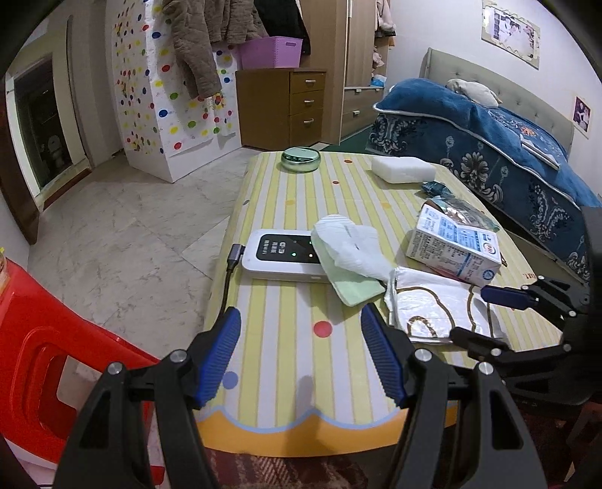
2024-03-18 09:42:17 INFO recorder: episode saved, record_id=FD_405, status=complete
the depth at the point @ x=350, y=244? In inches, please. Just the number.
7.6
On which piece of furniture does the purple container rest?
On the brown cabinet with drawers.
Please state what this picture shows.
The picture shows a striped table holding several small household items in a bedroom, with black and blue gripper parts in the foreground.
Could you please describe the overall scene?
The scene is a bedroom with a pale tiled floor, a bed with blue patterned covers and a wardrobe in the background. In the foreground, a striped surface holds a printed box, a white device with a dark panel and some folded cloths or tissues. A red plastic chair stands at the left, and black gripper parts with blue tips extend into view from the bottom and right.
What is the true 3D distance from the green round tin @ x=300, y=158 to the point @ x=455, y=244? In inches, please. Just the number.
10.7
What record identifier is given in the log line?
The record identifier is FD_405.
Guess how far the spot at x=321, y=128 is from the lens. In inches, please. Just the number.
60.3
